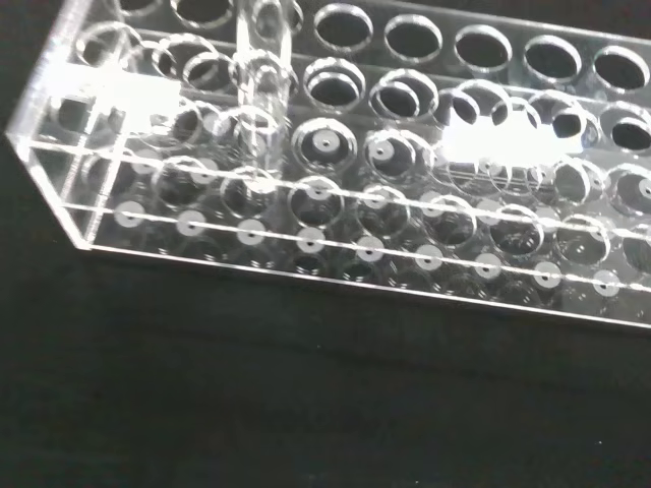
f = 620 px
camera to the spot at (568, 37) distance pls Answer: 22 centimeters.
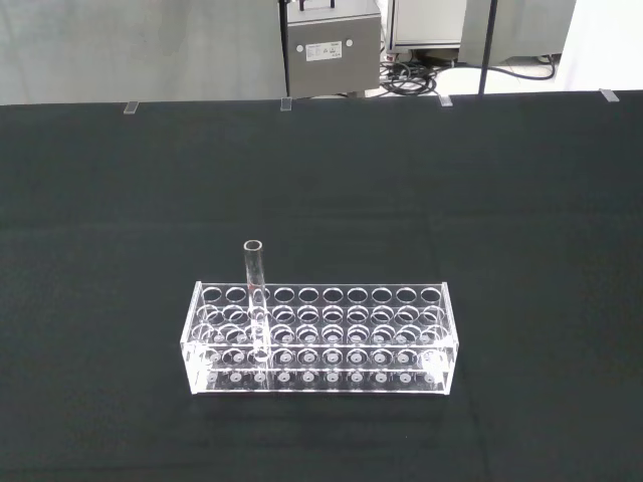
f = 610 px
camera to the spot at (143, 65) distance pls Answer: 161 centimeters.
